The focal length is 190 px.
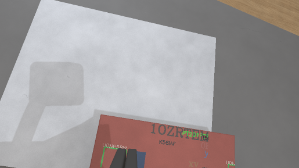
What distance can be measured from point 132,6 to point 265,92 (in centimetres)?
23.6

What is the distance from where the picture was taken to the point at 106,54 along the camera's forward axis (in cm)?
26.0

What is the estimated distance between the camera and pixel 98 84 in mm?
246

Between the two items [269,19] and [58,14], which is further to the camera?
[269,19]

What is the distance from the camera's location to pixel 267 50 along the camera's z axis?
1.014 ft

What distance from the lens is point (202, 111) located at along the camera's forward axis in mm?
257

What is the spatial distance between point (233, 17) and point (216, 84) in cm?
12.5

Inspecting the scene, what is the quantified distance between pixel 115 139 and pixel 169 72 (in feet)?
0.415

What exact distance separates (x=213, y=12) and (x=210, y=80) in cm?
11.9

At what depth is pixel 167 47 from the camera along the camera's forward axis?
11.00 inches

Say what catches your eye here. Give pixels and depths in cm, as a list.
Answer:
- box (166, 157): 18.1 cm

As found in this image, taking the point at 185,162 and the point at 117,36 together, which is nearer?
the point at 185,162

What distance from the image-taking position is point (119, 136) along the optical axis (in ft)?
0.592

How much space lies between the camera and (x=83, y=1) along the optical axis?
28.2cm

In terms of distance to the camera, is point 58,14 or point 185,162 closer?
point 185,162

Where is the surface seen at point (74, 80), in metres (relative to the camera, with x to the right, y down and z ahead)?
(-0.095, -0.004, 0.242)

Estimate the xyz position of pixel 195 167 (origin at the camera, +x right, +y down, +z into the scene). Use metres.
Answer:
(0.044, 0.081, 0.183)

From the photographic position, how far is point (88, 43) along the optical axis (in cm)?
26.1
